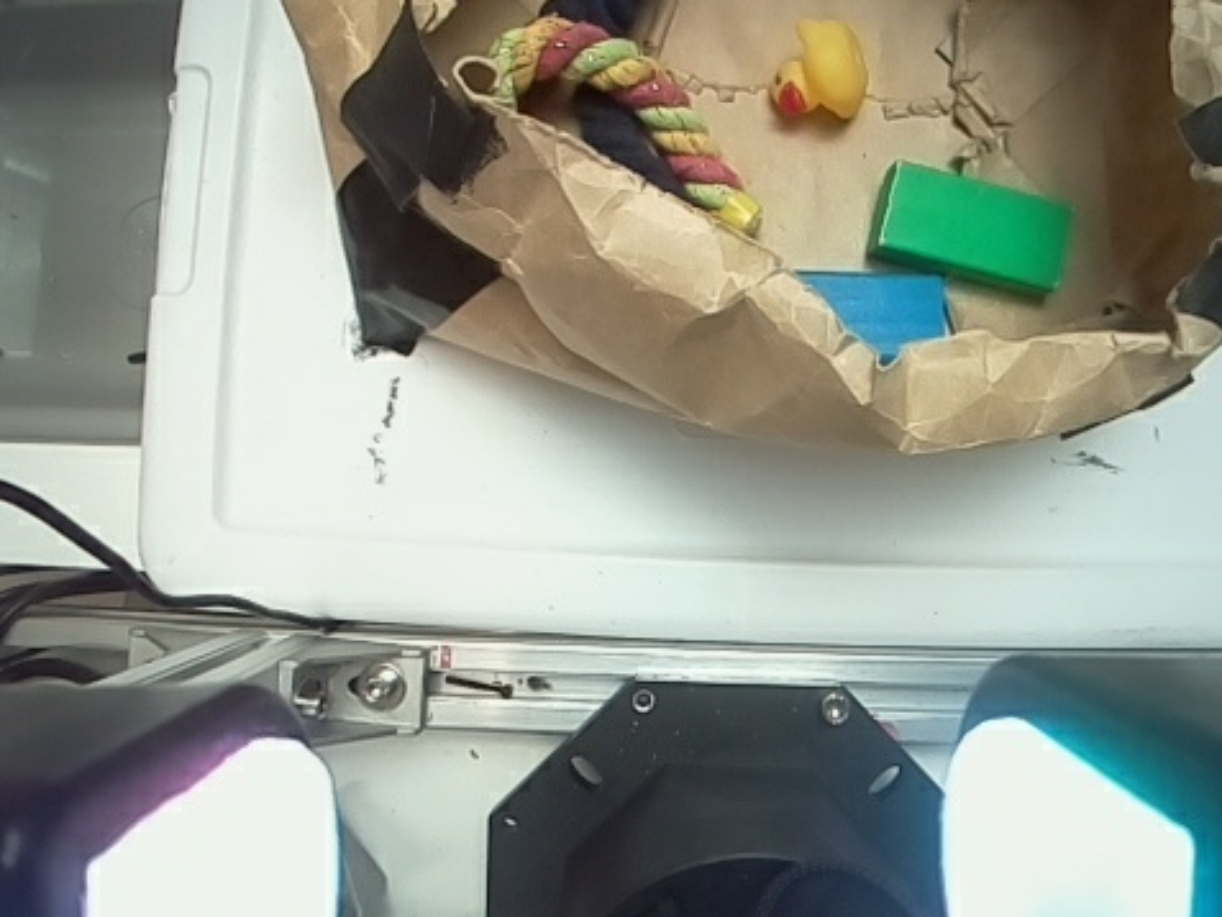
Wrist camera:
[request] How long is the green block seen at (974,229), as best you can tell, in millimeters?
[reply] Approximately 64 millimeters.
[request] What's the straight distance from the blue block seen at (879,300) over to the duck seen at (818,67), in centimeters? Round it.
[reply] Approximately 8 centimeters.
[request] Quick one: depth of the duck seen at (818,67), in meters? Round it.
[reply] Approximately 0.27 meters.
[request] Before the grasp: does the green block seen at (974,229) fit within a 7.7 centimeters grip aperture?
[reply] Yes.
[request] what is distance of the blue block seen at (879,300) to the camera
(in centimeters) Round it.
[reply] Approximately 27 centimeters.
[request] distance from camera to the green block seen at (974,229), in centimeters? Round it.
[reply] Approximately 27 centimeters.
